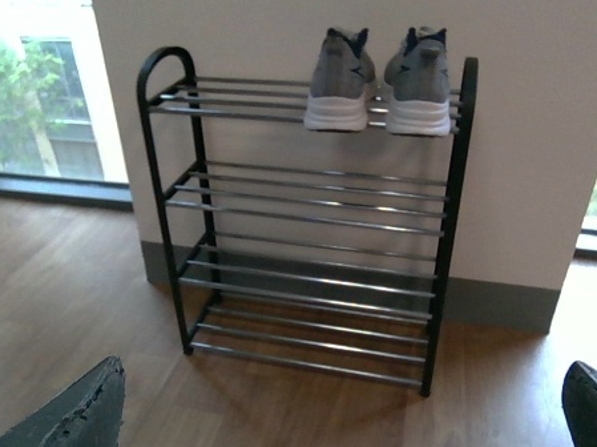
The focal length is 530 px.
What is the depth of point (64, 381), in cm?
101.6
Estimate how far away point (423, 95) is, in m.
0.663
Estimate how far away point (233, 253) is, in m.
1.194
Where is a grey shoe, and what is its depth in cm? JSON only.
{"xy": [341, 89], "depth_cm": 70.5}
